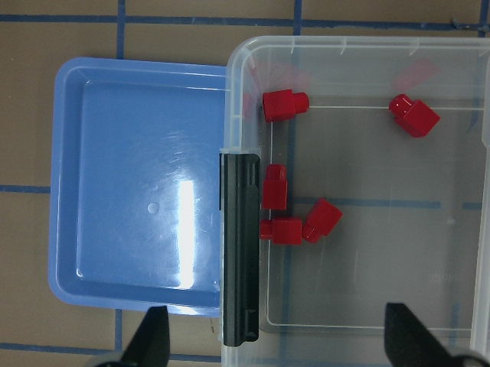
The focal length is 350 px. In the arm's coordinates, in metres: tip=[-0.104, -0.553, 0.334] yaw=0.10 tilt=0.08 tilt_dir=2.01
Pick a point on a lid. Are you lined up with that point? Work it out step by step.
Lid: at (138, 126)
Where the gripper would land: (264, 220)
Error right in the image: about -0.167 m
Error up in the image: about 0.127 m
Image right, in the arm's axes = (cos(yaw), sin(yaw)) = (cos(0.10), sin(0.10)) = (0.995, 0.100)
Image up, in the arm's axes = (-sin(yaw), cos(yaw)) = (-0.100, 0.995)
Move = error right * image right + error up * image up = -0.167 * (0.995, 0.100) + 0.127 * (-0.100, 0.995) = (-0.179, 0.110) m
Target = tip + move = (-0.104, -0.553) + (-0.179, 0.110) = (-0.283, -0.443) m
Distance to move = sqrt((-0.179)^2 + 0.110^2) = 0.210 m
Lined up (within 0.02 m)? 0.210 >= 0.02, so no
